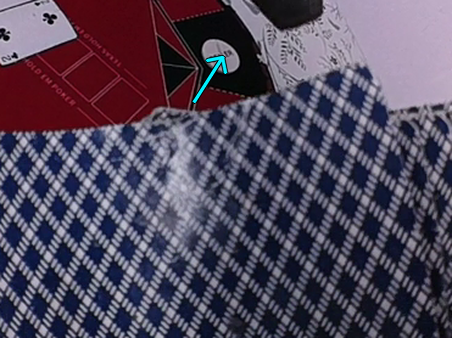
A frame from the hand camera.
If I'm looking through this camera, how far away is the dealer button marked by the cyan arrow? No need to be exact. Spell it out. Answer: eighteen inches
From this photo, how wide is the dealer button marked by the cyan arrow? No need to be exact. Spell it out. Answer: two inches
